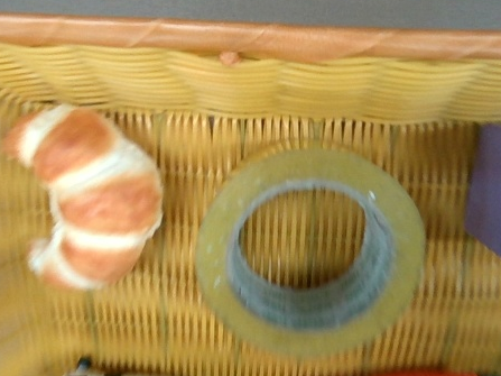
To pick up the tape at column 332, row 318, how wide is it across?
11.1 centimetres
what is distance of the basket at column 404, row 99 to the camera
21.2 centimetres
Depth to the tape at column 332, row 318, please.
23.5 centimetres
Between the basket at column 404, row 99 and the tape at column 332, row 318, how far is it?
11.8 centimetres
